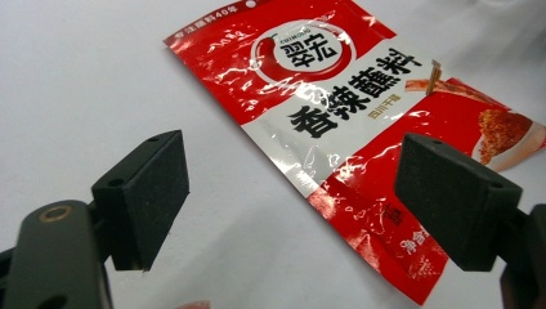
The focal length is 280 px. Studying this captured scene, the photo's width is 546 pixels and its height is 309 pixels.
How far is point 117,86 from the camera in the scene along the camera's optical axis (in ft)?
0.619

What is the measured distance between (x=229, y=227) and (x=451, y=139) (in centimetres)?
12.9

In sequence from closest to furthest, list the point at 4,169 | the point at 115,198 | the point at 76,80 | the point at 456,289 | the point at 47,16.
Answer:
the point at 115,198, the point at 456,289, the point at 4,169, the point at 76,80, the point at 47,16

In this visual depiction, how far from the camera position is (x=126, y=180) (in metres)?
0.071

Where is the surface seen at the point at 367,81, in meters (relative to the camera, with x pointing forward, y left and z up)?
(0.189, -0.064, 0.049)

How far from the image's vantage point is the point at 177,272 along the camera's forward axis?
5.11 inches

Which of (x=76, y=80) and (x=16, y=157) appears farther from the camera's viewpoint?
(x=76, y=80)

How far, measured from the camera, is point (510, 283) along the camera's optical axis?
0.215 ft

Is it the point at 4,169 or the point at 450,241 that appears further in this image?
the point at 4,169

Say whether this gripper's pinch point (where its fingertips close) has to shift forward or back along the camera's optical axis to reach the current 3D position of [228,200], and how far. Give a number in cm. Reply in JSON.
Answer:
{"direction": "forward", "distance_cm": 4.2}

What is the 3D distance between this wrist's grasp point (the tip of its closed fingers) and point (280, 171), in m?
0.054

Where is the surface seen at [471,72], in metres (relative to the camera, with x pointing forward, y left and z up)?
(0.214, -0.153, 0.063)

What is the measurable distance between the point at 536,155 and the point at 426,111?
0.079m

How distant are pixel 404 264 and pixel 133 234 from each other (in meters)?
0.114

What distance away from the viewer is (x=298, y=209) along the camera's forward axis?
149mm

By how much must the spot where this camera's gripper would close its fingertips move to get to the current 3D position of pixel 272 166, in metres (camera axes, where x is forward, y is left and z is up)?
(0.054, 0.005, -0.012)

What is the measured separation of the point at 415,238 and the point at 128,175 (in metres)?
0.124

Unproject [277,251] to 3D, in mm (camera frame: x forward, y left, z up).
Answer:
(137, -2, -47)

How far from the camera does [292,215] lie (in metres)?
0.146

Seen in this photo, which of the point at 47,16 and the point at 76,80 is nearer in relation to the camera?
the point at 76,80

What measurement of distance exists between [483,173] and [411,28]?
0.686 feet

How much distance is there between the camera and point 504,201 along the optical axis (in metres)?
0.070

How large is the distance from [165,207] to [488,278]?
151 mm

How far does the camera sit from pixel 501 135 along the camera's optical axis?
156 millimetres

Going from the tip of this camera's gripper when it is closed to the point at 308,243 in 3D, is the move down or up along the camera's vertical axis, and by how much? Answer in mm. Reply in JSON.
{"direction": "down", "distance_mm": 49}

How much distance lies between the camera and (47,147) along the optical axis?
0.162 metres

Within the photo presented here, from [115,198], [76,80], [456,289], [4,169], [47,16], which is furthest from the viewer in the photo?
[47,16]
